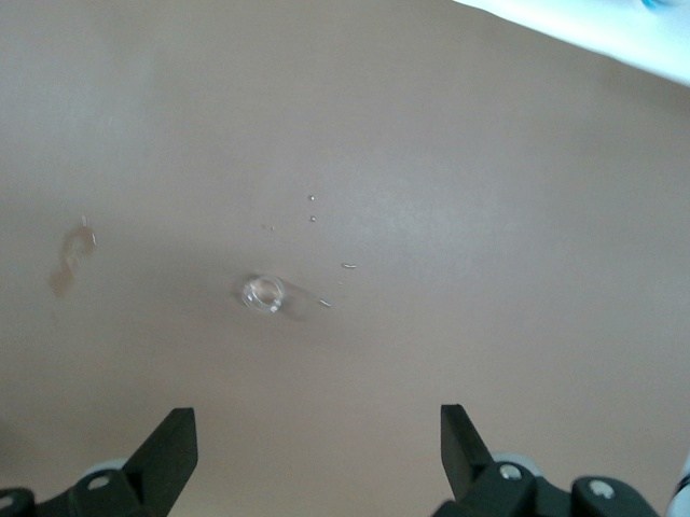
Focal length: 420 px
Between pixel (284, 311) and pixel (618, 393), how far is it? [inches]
22

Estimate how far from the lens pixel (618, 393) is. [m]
0.66

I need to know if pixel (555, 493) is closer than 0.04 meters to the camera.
No

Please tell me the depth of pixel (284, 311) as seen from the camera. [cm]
63

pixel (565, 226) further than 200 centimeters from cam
No

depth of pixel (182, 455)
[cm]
14

